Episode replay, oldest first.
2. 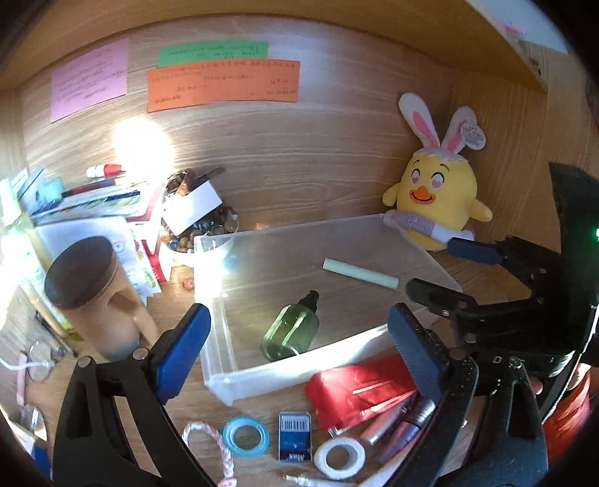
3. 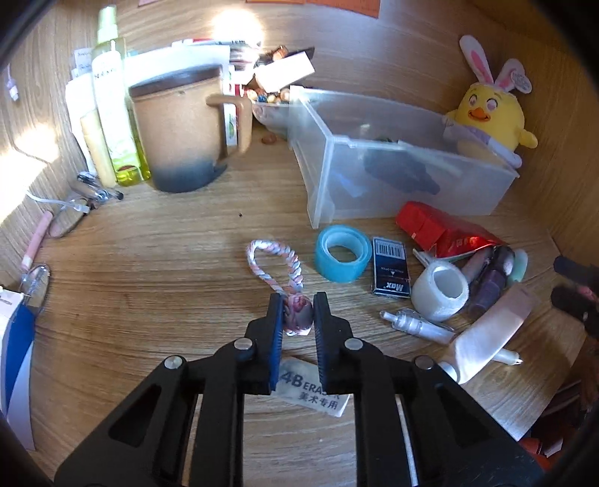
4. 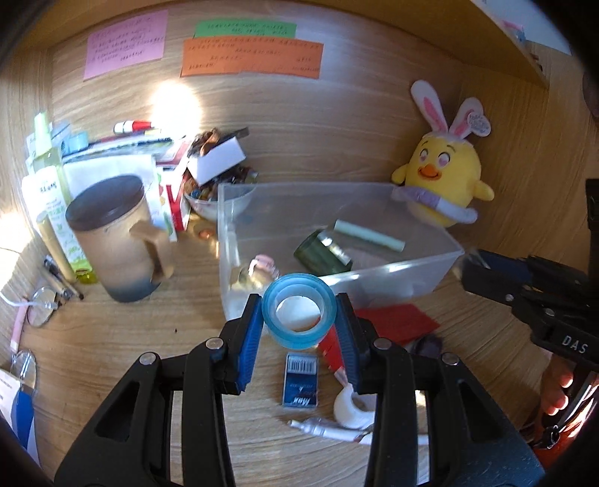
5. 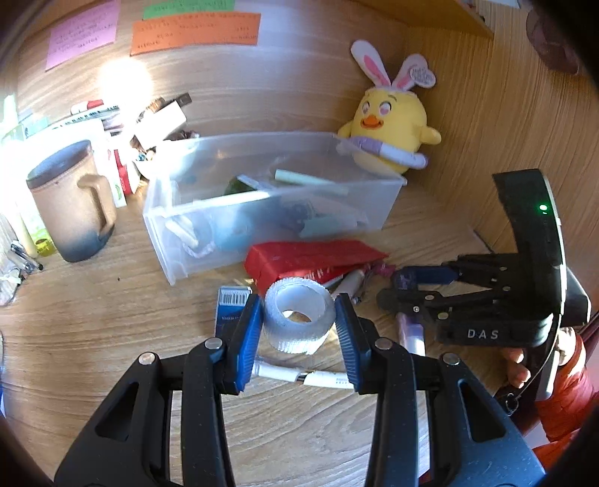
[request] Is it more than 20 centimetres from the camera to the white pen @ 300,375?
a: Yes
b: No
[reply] b
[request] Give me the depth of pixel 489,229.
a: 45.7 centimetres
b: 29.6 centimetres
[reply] b
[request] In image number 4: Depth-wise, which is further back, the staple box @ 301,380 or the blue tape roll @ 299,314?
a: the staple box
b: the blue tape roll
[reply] b
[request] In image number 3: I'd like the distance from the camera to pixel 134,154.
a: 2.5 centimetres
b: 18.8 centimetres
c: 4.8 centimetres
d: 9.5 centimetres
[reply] b
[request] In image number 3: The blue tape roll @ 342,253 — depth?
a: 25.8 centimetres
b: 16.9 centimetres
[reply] b
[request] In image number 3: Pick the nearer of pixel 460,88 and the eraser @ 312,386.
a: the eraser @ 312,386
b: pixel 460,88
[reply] a
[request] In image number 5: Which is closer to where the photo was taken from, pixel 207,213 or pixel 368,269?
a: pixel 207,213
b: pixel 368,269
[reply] a
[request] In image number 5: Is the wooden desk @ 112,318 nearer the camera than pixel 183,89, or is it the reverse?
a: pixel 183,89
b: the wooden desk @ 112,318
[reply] b
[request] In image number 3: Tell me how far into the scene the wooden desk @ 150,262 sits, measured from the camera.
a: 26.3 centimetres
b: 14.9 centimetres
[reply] b
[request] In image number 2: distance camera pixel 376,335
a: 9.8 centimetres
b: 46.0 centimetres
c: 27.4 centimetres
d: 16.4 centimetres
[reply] d
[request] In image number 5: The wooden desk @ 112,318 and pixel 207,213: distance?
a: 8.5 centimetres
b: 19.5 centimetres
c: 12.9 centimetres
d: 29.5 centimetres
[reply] c
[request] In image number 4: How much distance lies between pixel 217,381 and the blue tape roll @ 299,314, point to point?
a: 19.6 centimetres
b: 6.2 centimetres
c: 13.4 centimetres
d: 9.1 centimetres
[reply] c
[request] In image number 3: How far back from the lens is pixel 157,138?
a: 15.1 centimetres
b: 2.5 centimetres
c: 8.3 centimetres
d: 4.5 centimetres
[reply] a
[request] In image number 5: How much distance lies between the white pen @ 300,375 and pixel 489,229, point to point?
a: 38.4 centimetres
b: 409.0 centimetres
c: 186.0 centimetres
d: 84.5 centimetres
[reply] a
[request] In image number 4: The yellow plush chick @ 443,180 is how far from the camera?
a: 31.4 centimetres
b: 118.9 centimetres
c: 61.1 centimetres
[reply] a
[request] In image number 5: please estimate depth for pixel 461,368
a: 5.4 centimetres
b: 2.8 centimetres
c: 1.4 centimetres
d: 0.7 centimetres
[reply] a
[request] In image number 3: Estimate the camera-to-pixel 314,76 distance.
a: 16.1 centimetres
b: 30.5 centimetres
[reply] b
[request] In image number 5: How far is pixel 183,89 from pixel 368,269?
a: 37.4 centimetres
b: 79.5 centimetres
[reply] a
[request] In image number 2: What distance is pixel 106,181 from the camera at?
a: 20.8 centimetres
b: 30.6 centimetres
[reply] a
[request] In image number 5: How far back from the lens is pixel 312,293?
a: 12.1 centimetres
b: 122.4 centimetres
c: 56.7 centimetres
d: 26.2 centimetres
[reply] a
